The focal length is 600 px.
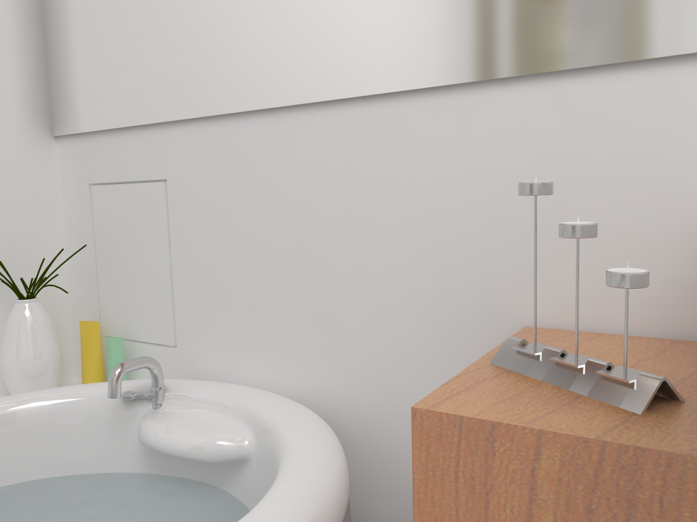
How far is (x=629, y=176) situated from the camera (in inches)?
29.1

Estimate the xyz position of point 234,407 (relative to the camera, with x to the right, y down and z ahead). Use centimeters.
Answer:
(-18, 24, 98)

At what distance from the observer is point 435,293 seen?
0.89 m

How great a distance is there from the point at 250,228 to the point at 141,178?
29 cm

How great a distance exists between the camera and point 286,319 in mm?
1047

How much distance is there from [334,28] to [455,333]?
50 centimetres

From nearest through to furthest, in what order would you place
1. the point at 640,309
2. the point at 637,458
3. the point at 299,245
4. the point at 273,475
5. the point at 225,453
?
1. the point at 637,458
2. the point at 640,309
3. the point at 273,475
4. the point at 225,453
5. the point at 299,245

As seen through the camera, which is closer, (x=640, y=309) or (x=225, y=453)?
(x=640, y=309)

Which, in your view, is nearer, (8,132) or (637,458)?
(637,458)

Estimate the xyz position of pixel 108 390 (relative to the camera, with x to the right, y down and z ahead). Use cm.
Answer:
(-38, 21, 97)

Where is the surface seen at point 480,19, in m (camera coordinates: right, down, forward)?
(0.18, -0.32, 0.81)

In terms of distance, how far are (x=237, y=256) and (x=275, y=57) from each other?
0.35 metres

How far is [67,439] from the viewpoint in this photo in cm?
104

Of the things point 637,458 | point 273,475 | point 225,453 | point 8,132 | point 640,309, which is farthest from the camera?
point 8,132

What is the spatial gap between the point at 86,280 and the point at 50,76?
0.45 metres

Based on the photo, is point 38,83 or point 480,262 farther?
point 38,83

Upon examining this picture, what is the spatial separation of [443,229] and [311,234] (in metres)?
0.24

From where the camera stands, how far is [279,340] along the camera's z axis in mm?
1060

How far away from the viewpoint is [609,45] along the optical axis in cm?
73

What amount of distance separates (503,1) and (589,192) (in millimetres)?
274

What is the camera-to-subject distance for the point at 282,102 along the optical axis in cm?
99

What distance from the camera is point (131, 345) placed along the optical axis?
1.27 metres

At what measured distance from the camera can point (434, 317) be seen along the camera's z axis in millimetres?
898
